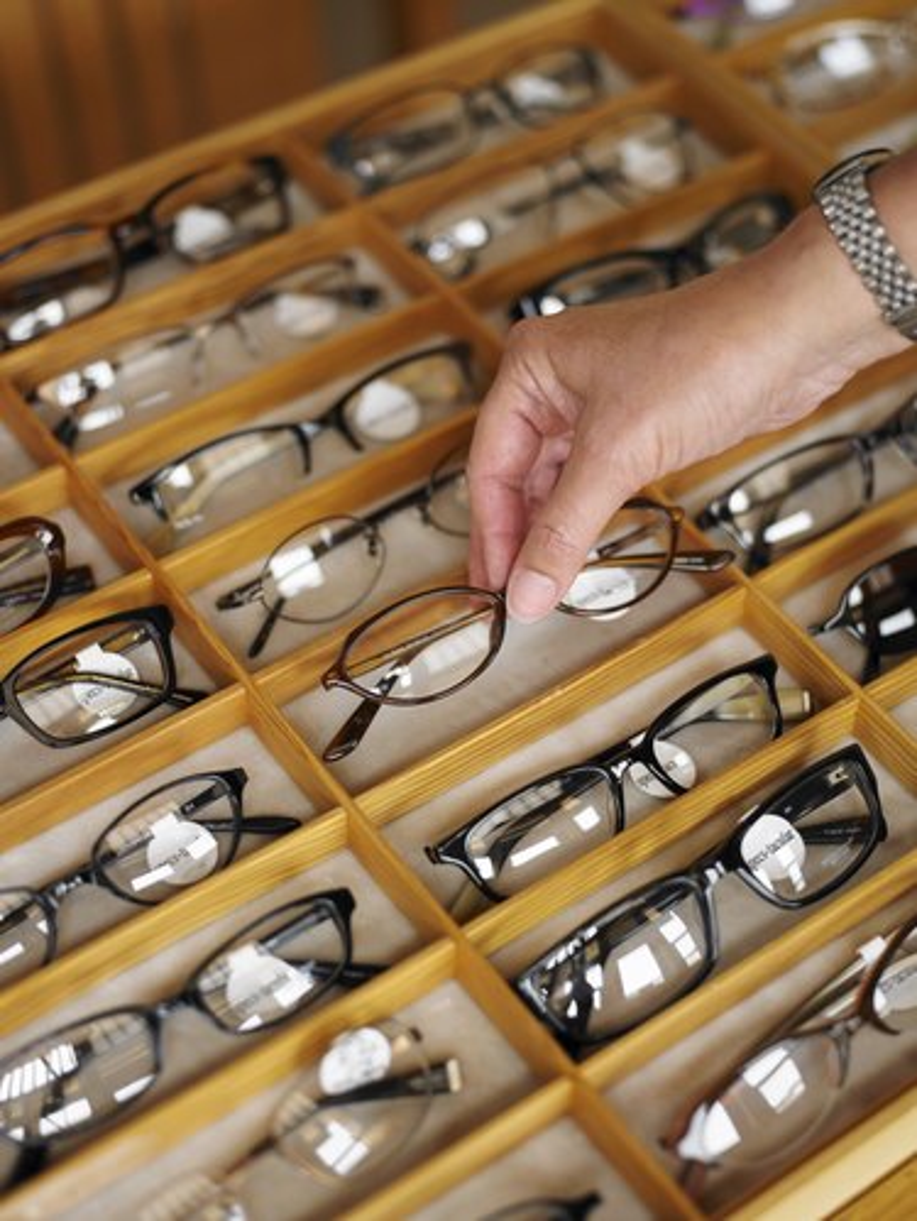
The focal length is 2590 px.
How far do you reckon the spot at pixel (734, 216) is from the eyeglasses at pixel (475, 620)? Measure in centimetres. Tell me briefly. I'd say 20.5cm.
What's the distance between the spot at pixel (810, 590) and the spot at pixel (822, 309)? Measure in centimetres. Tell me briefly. Approximately 9.8cm.
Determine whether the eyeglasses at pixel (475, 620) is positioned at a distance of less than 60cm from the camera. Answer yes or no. no
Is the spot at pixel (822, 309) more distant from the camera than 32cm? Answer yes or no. yes
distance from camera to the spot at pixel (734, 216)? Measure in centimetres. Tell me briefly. Maybe 91.3cm.
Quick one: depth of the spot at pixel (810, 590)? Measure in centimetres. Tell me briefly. It's 81.8cm away.
